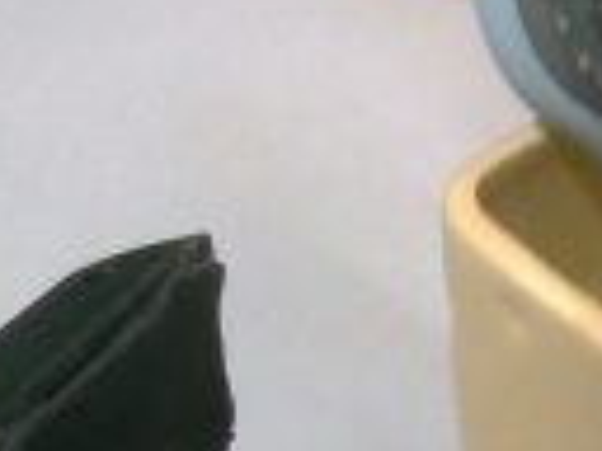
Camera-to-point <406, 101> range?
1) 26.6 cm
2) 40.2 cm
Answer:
2) 40.2 cm
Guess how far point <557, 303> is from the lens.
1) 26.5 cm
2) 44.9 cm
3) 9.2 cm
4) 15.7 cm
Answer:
4) 15.7 cm
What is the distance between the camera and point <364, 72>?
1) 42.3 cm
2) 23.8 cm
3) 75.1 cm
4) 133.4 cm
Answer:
1) 42.3 cm
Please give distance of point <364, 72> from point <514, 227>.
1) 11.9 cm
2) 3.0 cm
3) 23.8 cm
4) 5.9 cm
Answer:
3) 23.8 cm
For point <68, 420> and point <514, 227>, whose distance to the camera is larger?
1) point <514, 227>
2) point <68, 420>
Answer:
1) point <514, 227>
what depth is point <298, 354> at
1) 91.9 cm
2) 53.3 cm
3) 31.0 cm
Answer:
3) 31.0 cm
